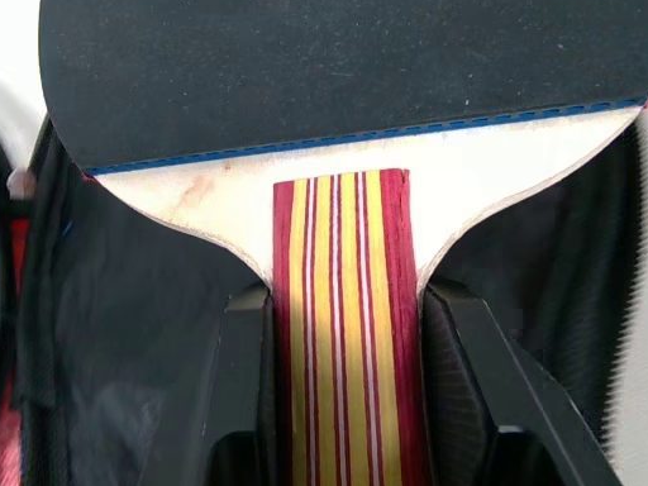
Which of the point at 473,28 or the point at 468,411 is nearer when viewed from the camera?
the point at 468,411

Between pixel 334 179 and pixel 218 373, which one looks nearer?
pixel 218 373

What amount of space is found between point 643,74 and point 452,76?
0.113ft

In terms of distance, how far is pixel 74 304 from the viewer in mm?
152

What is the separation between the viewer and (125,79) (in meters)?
0.109

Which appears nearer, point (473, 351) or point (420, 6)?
point (473, 351)

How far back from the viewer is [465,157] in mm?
96

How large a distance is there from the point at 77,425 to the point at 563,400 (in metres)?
0.126

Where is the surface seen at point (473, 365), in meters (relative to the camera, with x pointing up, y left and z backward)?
(-0.016, -0.020, -0.066)

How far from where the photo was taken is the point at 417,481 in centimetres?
7.4

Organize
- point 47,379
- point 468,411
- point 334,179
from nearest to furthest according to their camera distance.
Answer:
1. point 468,411
2. point 334,179
3. point 47,379

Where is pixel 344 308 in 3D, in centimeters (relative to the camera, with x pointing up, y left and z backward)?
(-1.1, -0.3, -8.2)

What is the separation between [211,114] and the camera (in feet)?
0.347

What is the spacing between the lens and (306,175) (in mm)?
99

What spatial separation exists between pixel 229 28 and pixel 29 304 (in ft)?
0.345

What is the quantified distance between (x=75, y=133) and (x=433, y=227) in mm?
81

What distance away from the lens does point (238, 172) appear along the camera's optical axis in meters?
0.102

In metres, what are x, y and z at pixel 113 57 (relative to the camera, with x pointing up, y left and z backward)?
(0.042, 0.048, -0.110)

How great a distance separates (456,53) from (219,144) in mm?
51

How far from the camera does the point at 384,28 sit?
0.334ft

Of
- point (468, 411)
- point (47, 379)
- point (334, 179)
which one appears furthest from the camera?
point (47, 379)

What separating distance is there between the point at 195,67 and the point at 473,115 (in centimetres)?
6.0

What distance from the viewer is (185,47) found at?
4.26 inches
